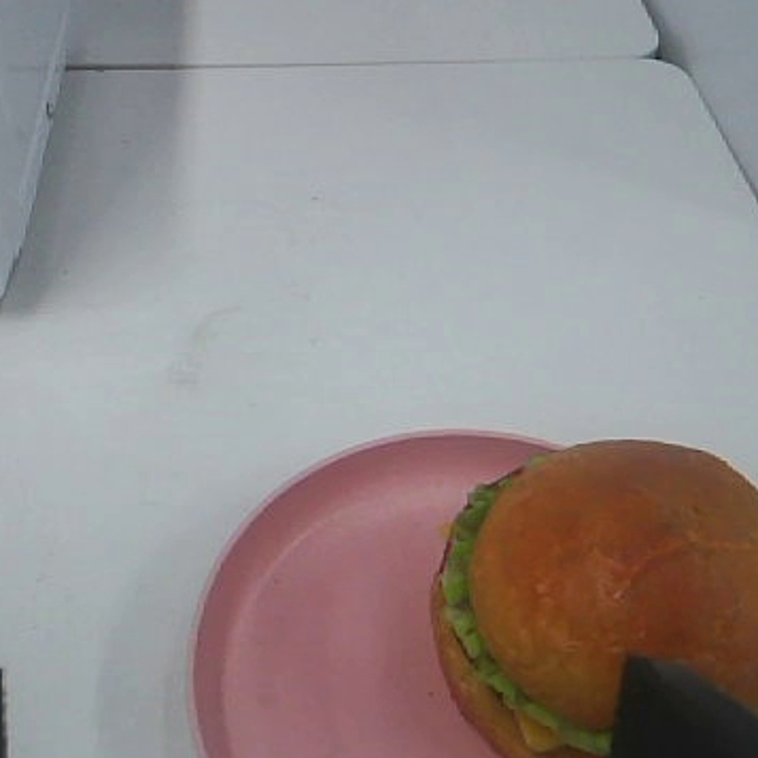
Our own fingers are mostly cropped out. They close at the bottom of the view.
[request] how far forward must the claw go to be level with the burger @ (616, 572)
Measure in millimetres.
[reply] About 176mm
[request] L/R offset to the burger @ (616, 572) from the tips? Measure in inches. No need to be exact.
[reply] 4in right
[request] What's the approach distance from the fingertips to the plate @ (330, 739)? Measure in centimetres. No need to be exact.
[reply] About 22cm
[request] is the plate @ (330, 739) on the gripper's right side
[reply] Yes
